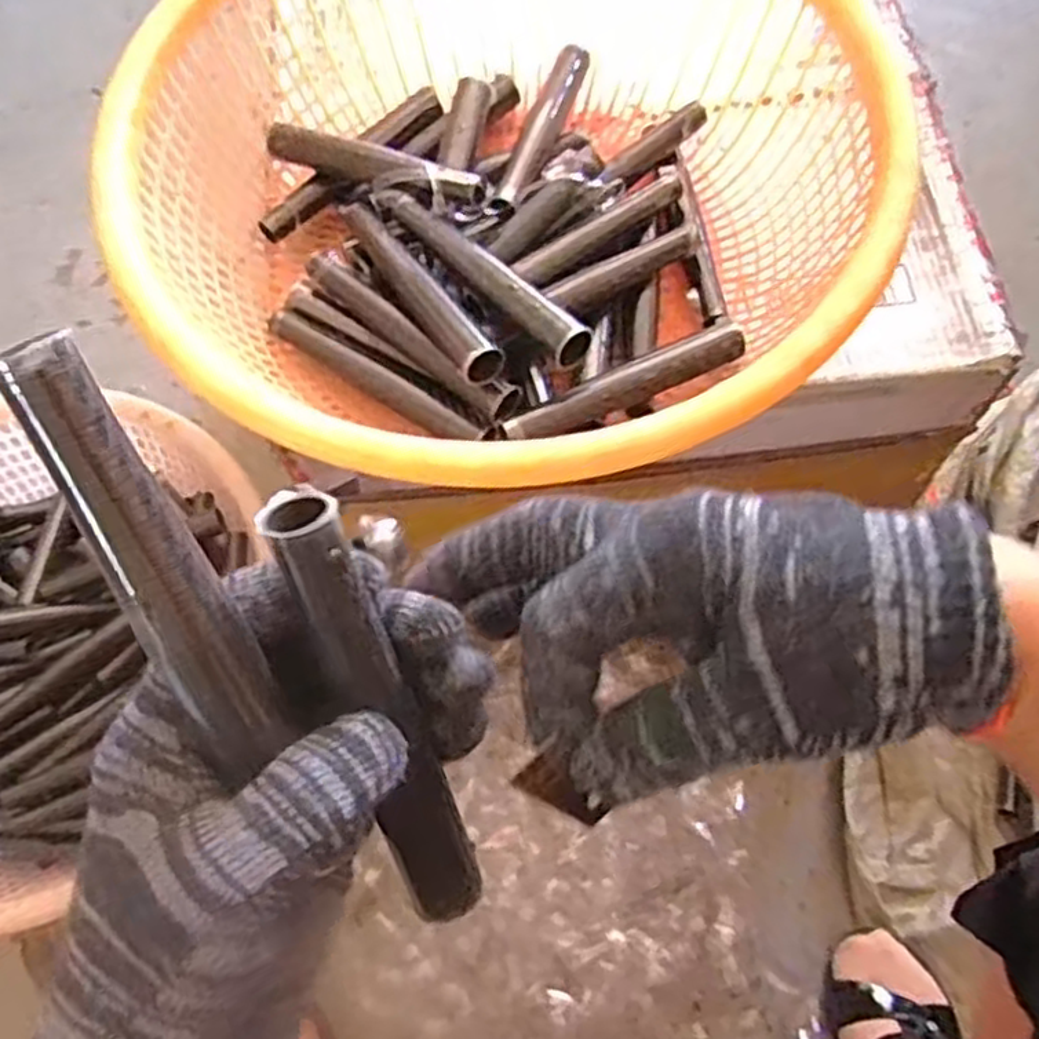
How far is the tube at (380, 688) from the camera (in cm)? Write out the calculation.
Endpoints: (288, 489), (459, 917)
Actual size: about 12.7 cm
Size in pixels = sqrt((459 - 288)^2 + (917 - 489)^2) = 461 px
Focal length: about 920 px
Distance from the camera = focal length * actual size / size in pixels = 920 * 12.7 / 461 = 25.3 cm
